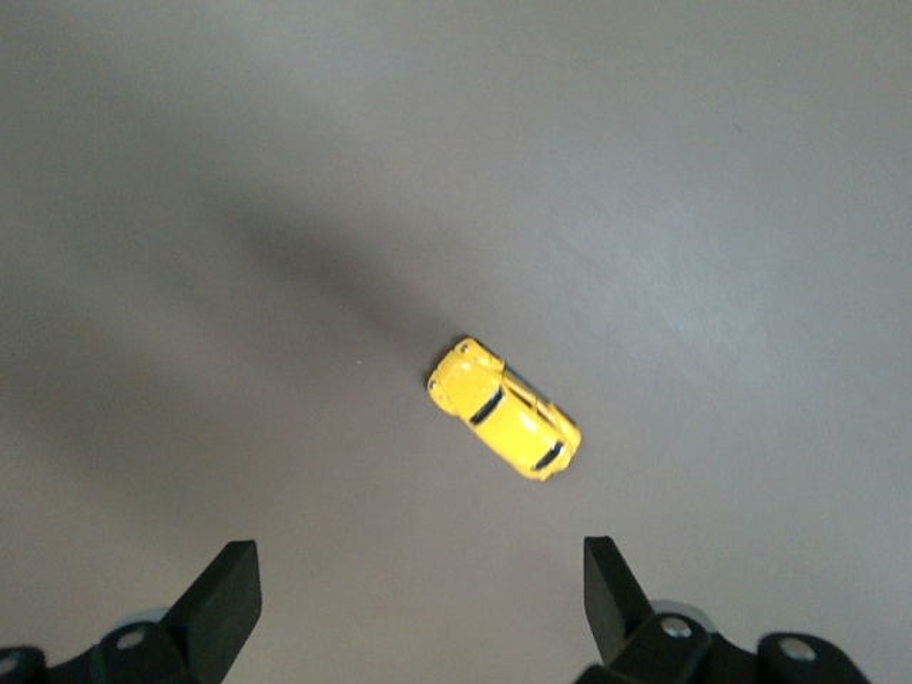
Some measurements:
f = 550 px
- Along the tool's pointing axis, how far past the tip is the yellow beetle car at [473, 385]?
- approx. 6.2 in
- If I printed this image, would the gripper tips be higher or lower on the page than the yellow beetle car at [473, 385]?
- lower
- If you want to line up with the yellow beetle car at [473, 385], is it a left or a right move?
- right
